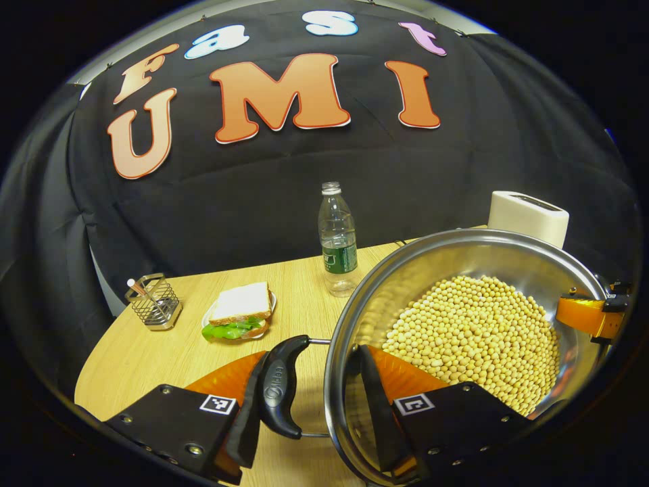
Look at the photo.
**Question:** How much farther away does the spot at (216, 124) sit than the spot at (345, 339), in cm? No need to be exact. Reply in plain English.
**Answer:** Close to 36 cm.

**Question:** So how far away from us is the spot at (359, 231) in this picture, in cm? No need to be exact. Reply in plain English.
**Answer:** 68 cm, roughly.

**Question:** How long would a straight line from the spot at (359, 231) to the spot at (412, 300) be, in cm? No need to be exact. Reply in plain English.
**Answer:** The distance is about 50 cm.

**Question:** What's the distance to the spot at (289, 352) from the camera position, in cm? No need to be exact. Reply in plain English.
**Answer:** 11 cm from the camera.

